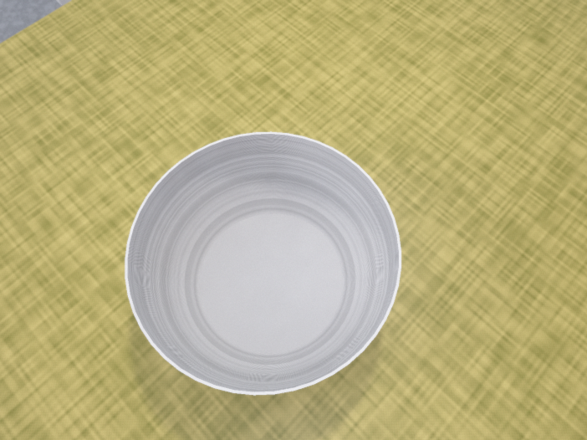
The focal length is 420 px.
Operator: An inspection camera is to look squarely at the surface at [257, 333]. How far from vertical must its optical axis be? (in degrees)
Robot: 0
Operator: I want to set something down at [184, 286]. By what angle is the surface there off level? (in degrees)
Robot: 54
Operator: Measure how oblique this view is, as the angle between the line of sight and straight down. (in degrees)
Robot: 23
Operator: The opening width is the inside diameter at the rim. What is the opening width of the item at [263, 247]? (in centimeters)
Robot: 16.2
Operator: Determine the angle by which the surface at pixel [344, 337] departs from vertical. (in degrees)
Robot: 29
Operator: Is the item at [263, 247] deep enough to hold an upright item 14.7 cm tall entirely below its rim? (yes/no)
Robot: No
